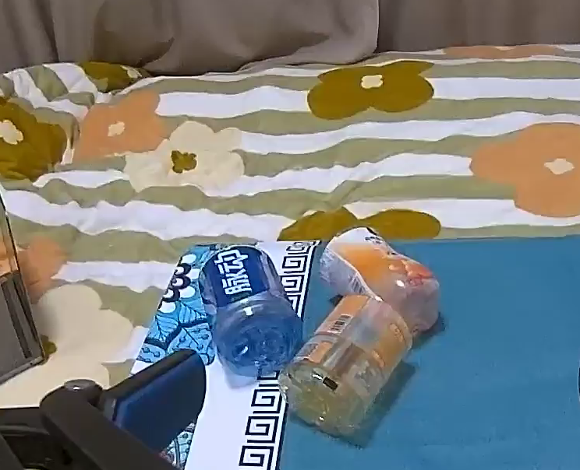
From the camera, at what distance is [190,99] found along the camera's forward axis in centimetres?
129.5

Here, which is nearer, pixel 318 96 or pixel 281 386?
pixel 281 386

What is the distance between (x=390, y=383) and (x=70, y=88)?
1.350 meters

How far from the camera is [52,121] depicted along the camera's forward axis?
4.358 feet

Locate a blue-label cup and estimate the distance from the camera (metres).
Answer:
(249, 305), 0.404 metres

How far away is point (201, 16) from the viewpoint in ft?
4.861

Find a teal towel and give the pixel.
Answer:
(506,429)

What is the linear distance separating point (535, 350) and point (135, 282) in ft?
2.039

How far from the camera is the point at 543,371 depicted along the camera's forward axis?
1.237 feet

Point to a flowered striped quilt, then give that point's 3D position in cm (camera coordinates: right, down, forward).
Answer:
(404, 142), at (20.5, -16.8, 102.7)

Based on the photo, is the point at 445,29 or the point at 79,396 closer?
the point at 79,396

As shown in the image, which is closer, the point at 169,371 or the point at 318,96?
the point at 169,371

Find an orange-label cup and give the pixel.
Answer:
(381, 274)

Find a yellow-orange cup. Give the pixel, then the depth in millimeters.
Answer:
(346, 367), 350 millimeters

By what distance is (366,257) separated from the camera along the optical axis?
42.8cm

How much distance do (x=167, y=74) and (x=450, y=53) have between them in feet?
2.664

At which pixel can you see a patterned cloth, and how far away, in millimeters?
(249, 429), 388 millimeters

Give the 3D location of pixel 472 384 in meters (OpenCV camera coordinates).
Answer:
(0.125, 0.106, 0.384)

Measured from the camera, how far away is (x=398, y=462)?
0.346m

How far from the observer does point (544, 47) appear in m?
1.327

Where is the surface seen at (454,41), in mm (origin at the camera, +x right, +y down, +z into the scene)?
(434, -529, 1476)

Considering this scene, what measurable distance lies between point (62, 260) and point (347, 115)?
60.9 centimetres

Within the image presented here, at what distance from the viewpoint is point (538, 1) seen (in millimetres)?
1382
